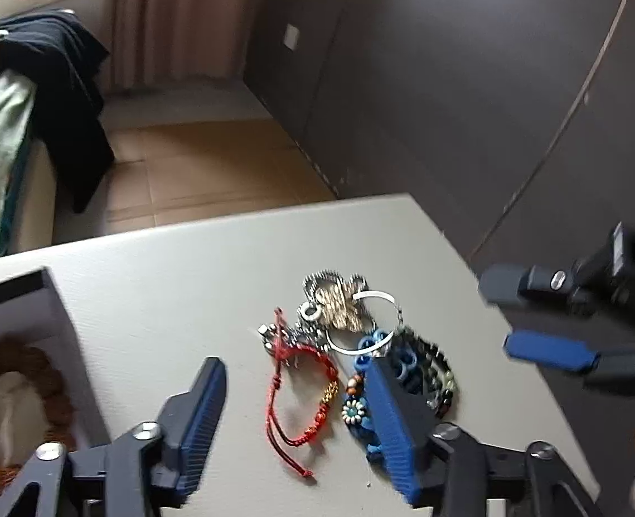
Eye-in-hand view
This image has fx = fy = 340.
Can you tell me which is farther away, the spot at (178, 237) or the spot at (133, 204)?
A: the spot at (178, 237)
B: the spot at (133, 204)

B

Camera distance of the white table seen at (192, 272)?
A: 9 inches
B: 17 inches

A

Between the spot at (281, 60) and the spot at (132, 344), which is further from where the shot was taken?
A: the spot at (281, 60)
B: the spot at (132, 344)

A

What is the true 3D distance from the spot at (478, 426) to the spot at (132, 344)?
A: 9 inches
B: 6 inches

A

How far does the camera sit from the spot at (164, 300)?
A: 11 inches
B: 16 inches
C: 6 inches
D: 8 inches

D

